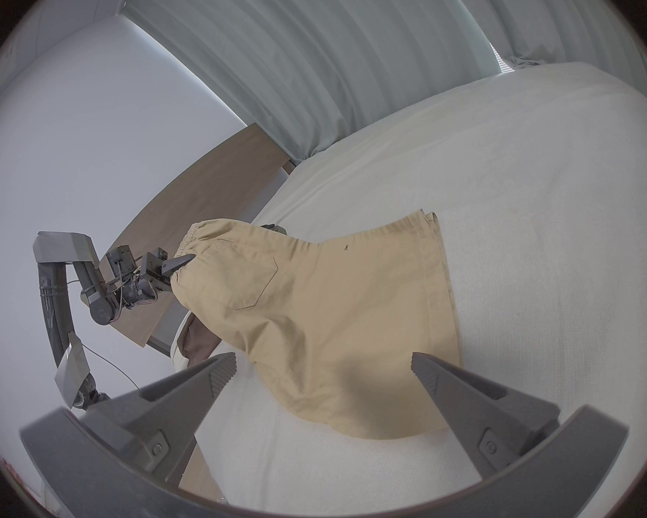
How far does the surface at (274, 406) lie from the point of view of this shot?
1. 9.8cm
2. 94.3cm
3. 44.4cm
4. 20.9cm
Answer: 4
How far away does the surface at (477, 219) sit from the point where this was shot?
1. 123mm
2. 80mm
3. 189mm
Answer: 3
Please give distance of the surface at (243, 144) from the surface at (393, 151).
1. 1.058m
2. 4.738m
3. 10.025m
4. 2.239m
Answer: 1
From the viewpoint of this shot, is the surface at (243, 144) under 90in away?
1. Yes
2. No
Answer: 1
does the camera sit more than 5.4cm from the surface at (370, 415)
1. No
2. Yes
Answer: 2
